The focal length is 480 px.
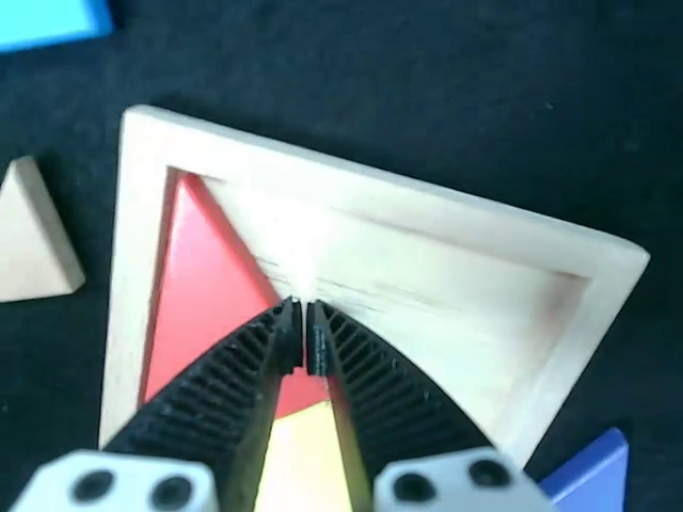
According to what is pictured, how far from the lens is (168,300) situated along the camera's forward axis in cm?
12.8

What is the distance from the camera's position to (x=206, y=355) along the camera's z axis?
104 millimetres

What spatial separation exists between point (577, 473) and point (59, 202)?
6.40 inches

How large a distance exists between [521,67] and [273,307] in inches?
3.10

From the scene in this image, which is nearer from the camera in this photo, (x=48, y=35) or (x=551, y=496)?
(x=48, y=35)

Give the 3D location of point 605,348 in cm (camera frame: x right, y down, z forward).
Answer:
(7.3, 2.7, 13.1)

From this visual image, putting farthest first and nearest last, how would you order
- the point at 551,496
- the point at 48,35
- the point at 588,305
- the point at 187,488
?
1. the point at 551,496
2. the point at 588,305
3. the point at 48,35
4. the point at 187,488

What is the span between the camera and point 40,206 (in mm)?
120

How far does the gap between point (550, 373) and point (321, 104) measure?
0.090 m

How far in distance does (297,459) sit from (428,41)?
0.400ft

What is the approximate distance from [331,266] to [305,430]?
0.176ft

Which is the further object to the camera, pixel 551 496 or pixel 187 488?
pixel 551 496

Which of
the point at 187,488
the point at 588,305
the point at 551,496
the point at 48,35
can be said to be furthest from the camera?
the point at 551,496

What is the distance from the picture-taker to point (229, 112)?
0.111 meters

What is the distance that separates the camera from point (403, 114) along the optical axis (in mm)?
109

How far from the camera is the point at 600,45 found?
0.102 meters

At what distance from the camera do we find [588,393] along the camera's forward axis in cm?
13.7

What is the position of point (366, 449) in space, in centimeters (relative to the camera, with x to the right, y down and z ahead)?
(0.5, 3.5, 8.4)

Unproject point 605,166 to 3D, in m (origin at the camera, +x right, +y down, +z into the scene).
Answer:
(0.062, -0.019, 0.111)

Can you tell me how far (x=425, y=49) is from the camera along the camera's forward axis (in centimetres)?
10.4

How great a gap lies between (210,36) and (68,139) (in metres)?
0.043

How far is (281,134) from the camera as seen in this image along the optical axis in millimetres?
113

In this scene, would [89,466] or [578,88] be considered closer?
[89,466]
